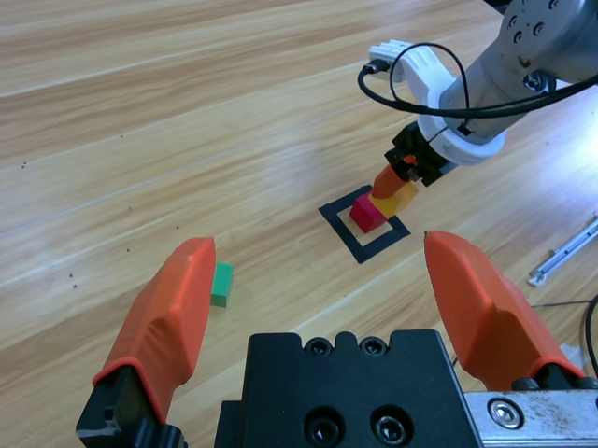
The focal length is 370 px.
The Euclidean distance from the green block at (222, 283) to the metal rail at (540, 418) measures 0.38 m.
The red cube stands 0.05 m high.
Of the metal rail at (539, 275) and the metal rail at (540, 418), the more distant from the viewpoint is the metal rail at (539, 275).
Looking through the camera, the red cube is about 0.51 m away.
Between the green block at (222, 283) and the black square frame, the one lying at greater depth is the black square frame.
